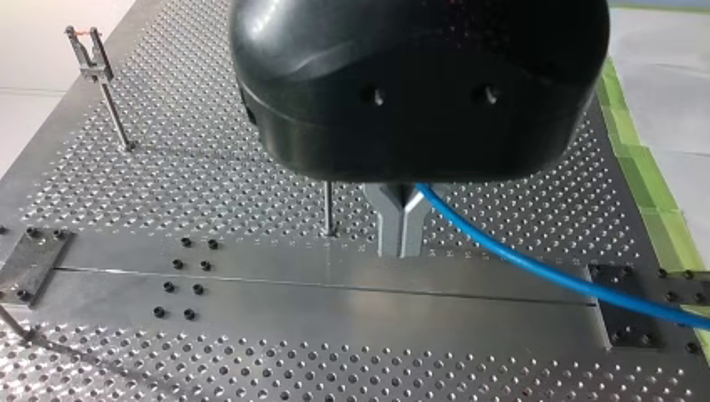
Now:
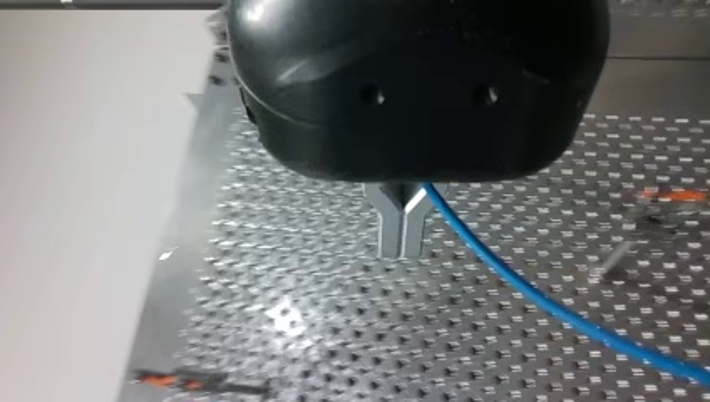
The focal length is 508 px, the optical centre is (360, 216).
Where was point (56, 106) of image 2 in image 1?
out of view
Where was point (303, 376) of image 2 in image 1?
out of view
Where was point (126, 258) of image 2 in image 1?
out of view
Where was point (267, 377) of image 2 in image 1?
out of view
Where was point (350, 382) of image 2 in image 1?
out of view
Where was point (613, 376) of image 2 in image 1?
out of view
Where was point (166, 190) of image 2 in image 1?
out of view
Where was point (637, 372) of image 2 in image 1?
out of view
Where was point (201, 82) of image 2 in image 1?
out of view
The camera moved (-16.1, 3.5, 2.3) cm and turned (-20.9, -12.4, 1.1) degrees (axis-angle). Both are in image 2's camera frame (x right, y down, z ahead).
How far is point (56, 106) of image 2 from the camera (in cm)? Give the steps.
In image 1: out of view, so can't triangulate
Depth by eye ≈ 62.0 cm
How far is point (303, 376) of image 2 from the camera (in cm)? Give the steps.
In image 1: out of view, so can't triangulate
Depth by eye ≈ 44.3 cm
